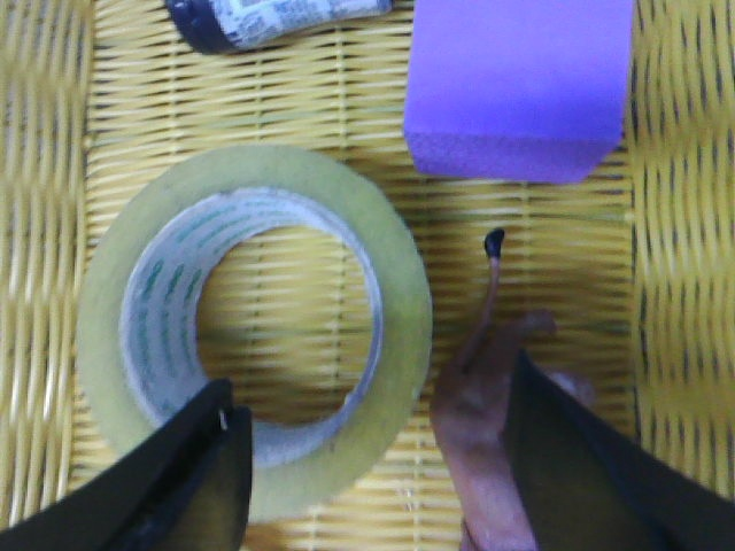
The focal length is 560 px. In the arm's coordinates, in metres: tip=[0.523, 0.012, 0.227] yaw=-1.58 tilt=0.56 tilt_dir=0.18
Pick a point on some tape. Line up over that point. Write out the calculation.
Tape: at (225, 195)
Where the gripper would land: (397, 404)
Offset right in the image: about -0.053 m
Offset up in the image: about 0.066 m
Image right, in the arm's axes = (cos(yaw), sin(yaw)) = (cos(-1.58), sin(-1.58)) = (-0.009, -1.000)
Image up, in the arm's axes = (-sin(yaw), cos(yaw)) = (1.000, -0.009)
Move = offset right * image right + offset up * image up = -0.053 * (-0.009, -1.000) + 0.066 * (1.000, -0.009) = (0.066, 0.052) m
Goal = tip + move = (0.523, 0.012) + (0.066, 0.052) = (0.589, 0.064) m
Distance to move = sqrt(0.066^2 + 0.052^2) = 0.084 m
Lined up before the move (within 0.02 m)? 0.084 >= 0.02, so no
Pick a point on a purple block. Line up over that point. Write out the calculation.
Purple block: at (519, 80)
Where the gripper would land: (397, 404)
Offset right in the image: about 0.039 m
Offset up in the image: about 0.089 m
Image right, in the arm's axes = (cos(yaw), sin(yaw)) = (cos(-1.58), sin(-1.58)) = (-0.009, -1.000)
Image up, in the arm's axes = (-sin(yaw), cos(yaw)) = (1.000, -0.009)
Move = offset right * image right + offset up * image up = 0.039 * (-0.009, -1.000) + 0.089 * (1.000, -0.009) = (0.089, -0.040) m
Goal = tip + move = (0.523, 0.012) + (0.089, -0.040) = (0.612, -0.028) m
Distance to move = sqrt(0.089^2 + (-0.040)^2) = 0.098 m
Lined up before the move (within 0.02 m)? 0.098 >= 0.02, so no
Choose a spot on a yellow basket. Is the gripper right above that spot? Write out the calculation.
Yellow basket: at (108, 102)
Where the gripper would land: (397, 404)
Offset right in the image: about -0.121 m
Offset up in the image: about 0.124 m
Image right, in the arm's axes = (cos(yaw), sin(yaw)) = (cos(-1.58), sin(-1.58)) = (-0.009, -1.000)
Image up, in the arm's axes = (-sin(yaw), cos(yaw)) = (1.000, -0.009)
Move = offset right * image right + offset up * image up = -0.121 * (-0.009, -1.000) + 0.124 * (1.000, -0.009) = (0.125, 0.120) m
Goal = tip + move = (0.523, 0.012) + (0.125, 0.120) = (0.648, 0.132) m
Distance to move = sqrt(0.125^2 + 0.120^2) = 0.173 m
Lined up (within 0.02 m)? 0.173 >= 0.02, so no
